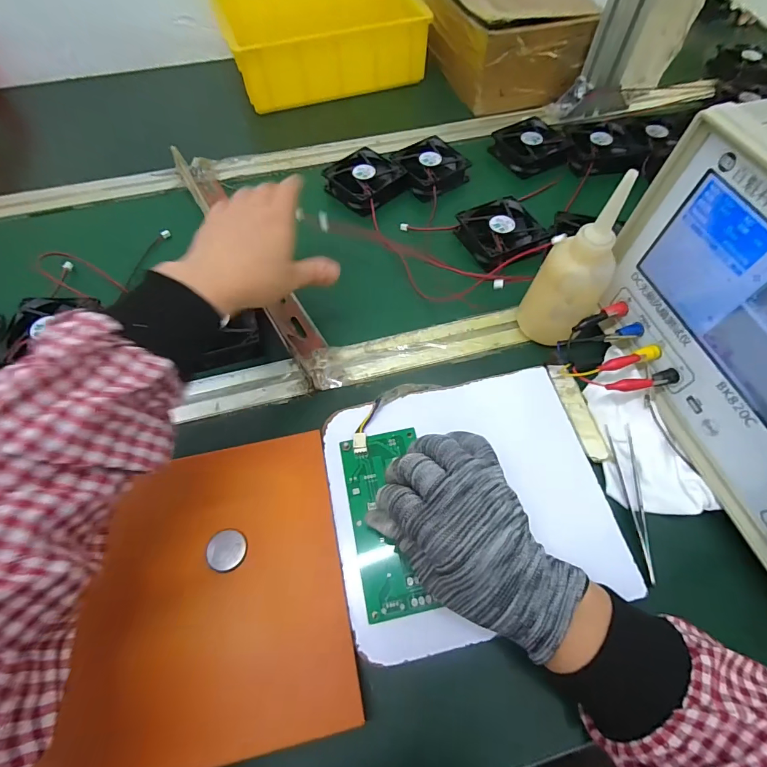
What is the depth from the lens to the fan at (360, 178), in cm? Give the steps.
Edge pixels: (335, 199), (393, 159)
Actual size across the view: about 9.0 cm
Apparent size = sqrt((393 - 335)^2 + (199 - 159)^2) = 70 px
Focal length: about 400 px
Depth = focal length * actual size / apparent size = 400 * 9.0 / 70 = 51.4 cm
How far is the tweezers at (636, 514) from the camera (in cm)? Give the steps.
Edge pixels: (625, 426), (655, 586)
Actual size across the view: about 13.0 cm
Apparent size = sqrt((655 - 625)^2 + (586 - 426)^2) = 163 px
Depth = focal length * actual size / apparent size = 400 * 13.0 / 163 = 31.9 cm
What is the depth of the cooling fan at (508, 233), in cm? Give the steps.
Edge pixels: (464, 247), (530, 213)
Actual size across the view: about 8.7 cm
Apparent size = sqrt((530 - 464)^2 + (247 - 213)^2) = 74 px
Depth = focal length * actual size / apparent size = 400 * 8.7 / 74 = 47.0 cm
